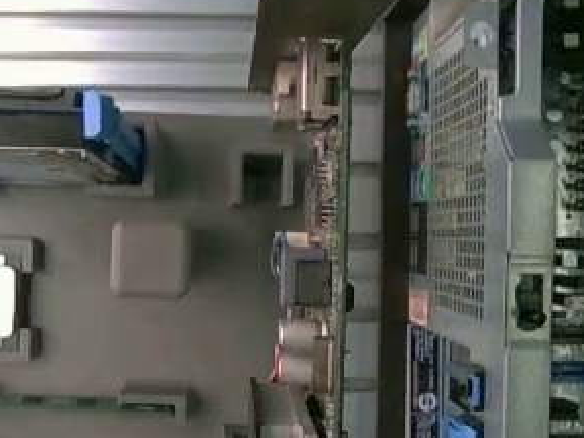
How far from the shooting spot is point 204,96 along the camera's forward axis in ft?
1.467

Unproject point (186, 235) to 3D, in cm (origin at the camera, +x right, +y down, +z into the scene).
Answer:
(-4.0, 0.6, 29.8)

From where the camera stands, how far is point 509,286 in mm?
283

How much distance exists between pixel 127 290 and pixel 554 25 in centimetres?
27.6

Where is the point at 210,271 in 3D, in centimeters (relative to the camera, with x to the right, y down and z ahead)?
(-4.5, 2.9, 43.8)

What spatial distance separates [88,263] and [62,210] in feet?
0.105

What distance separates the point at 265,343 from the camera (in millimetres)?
439

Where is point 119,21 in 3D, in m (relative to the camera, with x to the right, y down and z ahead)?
(-0.095, -0.108, 0.444)

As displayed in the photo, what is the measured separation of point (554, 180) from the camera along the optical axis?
28.4 cm

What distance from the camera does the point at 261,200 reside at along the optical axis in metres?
0.415

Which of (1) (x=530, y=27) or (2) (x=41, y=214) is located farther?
(2) (x=41, y=214)

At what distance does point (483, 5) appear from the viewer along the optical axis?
11.79 inches

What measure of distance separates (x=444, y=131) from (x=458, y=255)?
62 millimetres

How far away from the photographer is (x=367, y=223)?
44.9 centimetres

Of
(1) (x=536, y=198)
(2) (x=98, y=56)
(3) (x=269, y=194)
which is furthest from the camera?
(2) (x=98, y=56)

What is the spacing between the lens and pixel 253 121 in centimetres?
44.1

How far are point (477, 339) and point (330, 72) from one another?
0.204 meters

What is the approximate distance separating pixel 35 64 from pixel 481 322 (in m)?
0.280

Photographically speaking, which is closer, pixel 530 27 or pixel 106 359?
pixel 530 27

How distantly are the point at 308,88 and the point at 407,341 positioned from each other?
0.315 metres

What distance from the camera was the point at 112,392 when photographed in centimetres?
43.0

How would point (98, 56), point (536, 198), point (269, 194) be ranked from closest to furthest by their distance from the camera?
point (536, 198) → point (269, 194) → point (98, 56)

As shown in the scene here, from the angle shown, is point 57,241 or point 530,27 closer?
point 530,27
